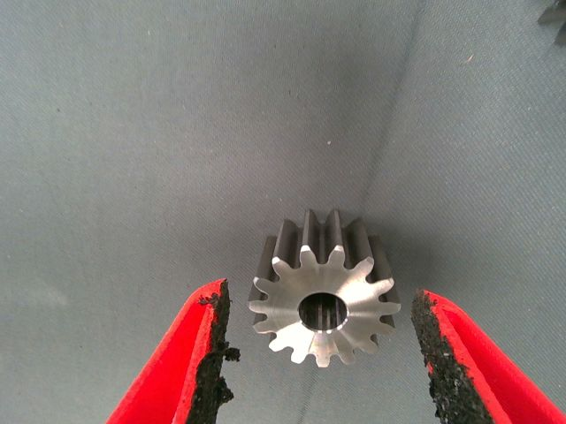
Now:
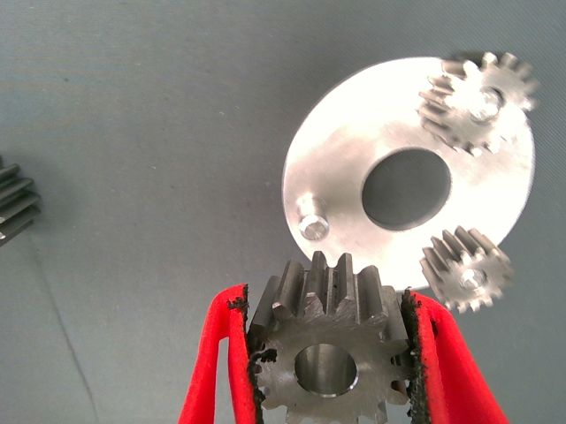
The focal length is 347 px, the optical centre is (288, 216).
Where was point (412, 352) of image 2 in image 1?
on the gripper
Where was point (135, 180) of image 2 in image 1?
[541, 294]
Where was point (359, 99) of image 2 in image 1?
out of view
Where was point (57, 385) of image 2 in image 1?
out of view
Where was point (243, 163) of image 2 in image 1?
out of view
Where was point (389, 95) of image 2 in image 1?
out of view
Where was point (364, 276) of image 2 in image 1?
on the gripper
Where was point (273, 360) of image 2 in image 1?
moved
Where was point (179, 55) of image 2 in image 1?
out of view
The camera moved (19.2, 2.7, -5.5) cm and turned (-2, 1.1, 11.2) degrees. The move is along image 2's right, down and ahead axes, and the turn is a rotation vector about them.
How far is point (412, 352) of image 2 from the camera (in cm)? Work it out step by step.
Same point in image 1: it moves with the camera, so can't triangulate
Depth by eye: about 7.8 cm
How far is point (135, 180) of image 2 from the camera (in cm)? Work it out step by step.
Same point in image 1: (541, 294)
Lens distortion: small
With the camera's turn undone = (541, 294) rotated by (2, -1.1, -11.2) degrees = (539, 232)
Parallax in x = 539 - 135 = 404 px
Pixels from centre = 539 - 288 = 251 px
Depth = (focal length * move right - pixels from centre * move ahead) / parallax = (347 * 19.2 - 251 * (-5.5)) / 404 = (6662.4 - (-1380.5)) / 404 = 8042.9 / 404 = 19.9 cm
